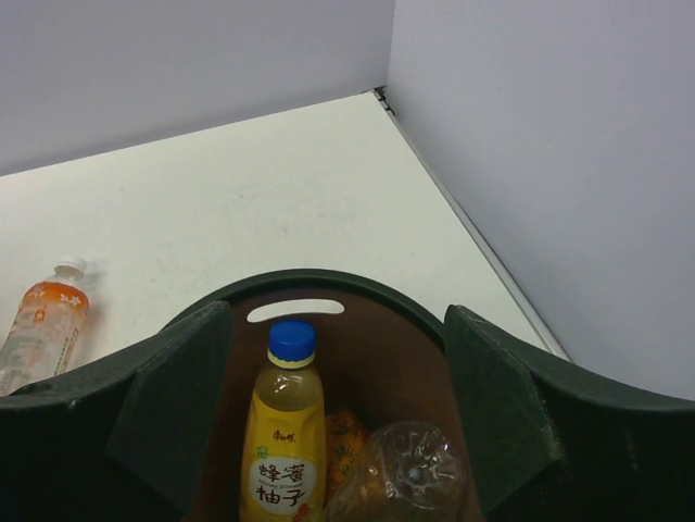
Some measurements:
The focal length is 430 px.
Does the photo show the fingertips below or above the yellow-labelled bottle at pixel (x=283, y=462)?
Above.
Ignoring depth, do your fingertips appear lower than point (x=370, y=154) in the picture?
Yep.
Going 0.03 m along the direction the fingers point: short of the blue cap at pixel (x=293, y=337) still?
Yep.
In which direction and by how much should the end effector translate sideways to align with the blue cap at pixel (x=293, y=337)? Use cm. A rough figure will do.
left: 3
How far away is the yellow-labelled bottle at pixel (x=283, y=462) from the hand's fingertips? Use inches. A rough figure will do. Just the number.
7
